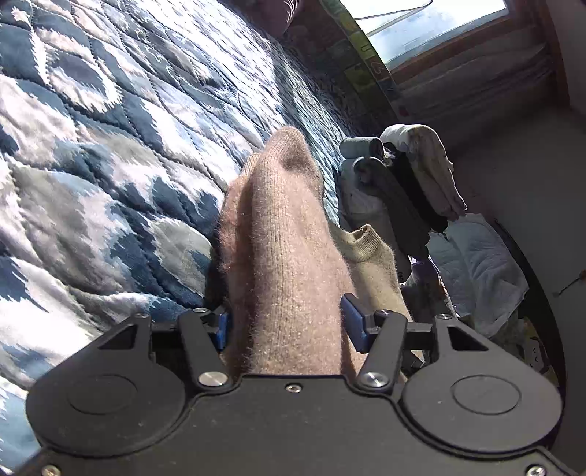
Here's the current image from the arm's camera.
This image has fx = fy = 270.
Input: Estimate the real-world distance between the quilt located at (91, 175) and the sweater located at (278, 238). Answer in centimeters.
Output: 9.4 centimeters
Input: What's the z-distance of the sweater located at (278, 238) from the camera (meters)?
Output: 0.129 meters
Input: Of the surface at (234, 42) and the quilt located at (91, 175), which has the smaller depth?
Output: the quilt located at (91, 175)
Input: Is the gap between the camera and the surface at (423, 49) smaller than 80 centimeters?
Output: no
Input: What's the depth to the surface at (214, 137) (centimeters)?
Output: 20.0 centimeters
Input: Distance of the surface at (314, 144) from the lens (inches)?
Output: 17.8 inches
